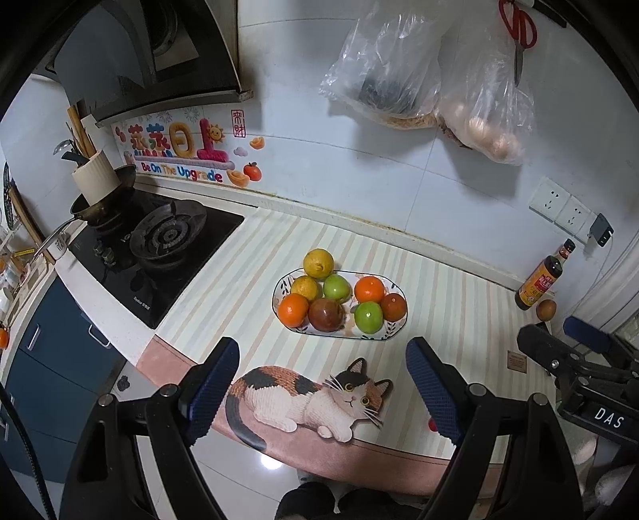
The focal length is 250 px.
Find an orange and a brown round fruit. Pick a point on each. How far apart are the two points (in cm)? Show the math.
Orange: pixel (294, 307), depth ≈ 42.9 cm
Brown round fruit: pixel (324, 313), depth ≈ 43.3 cm
Offset across the image ≈ 5.5 cm
Depth offset = 43.3 - 42.9 = 0.4 cm
Straight-line distance = sqrt(offset across the image^2 + depth offset^2) = sqrt(5.5^2 + 0.4^2) = 5.5 cm
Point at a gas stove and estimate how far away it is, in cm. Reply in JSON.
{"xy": [151, 246], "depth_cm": 56.8}
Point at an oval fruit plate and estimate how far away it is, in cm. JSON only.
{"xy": [349, 329], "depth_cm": 47.6}
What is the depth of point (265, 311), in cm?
50.2
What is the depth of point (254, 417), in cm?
36.5
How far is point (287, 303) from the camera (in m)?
0.431
